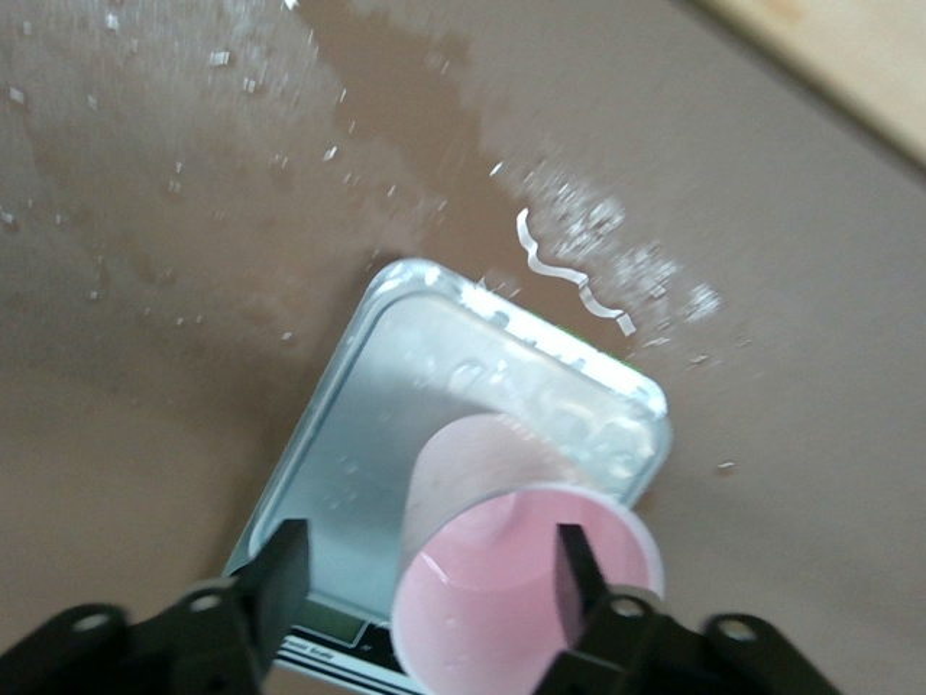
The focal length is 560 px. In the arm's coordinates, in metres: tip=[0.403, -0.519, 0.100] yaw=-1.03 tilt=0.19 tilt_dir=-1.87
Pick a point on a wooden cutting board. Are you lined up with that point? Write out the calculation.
Wooden cutting board: at (860, 49)
Spot straight below the gripper: (420, 472)
Offset right in the image ~ 0.197 m
Offset up in the image ~ 0.167 m
Image right, in the arm's axes = (cos(yaw), sin(yaw)) = (cos(-1.03), sin(-1.03)) = (0.515, -0.857)
Image up, in the arm's axes = (-sin(yaw), cos(yaw)) = (0.857, 0.515)
Move = offset right * image right + offset up * image up = 0.197 * (0.515, -0.857) + 0.167 * (0.857, 0.515) = (0.245, -0.083) m
New position = tip + move = (0.403, -0.519) + (0.245, -0.083) = (0.648, -0.602) m
Distance to move = sqrt(0.245**2 + (-0.083)**2) = 0.259 m
Lined up (within 0.02 m)? 0.259 >= 0.02, so no
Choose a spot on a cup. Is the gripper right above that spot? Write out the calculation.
Cup: at (478, 629)
Spot straight below the gripper: (420, 472)
Offset right in the image ~ 0.015 m
Offset up in the image ~ -0.032 m
Image right, in the arm's axes = (cos(yaw), sin(yaw)) = (cos(-1.03), sin(-1.03)) = (0.515, -0.857)
Image up, in the arm's axes = (-sin(yaw), cos(yaw)) = (0.857, 0.515)
Move = offset right * image right + offset up * image up = 0.015 * (0.515, -0.857) + (-0.032) * (0.857, 0.515) = (-0.020, -0.029) m
New position = tip + move = (0.403, -0.519) + (-0.020, -0.029) = (0.383, -0.548) m
Distance to move = sqrt((-0.020)**2 + (-0.029)**2) = 0.035 m
Lined up (within 0.02 m)? 0.035 >= 0.02, so no
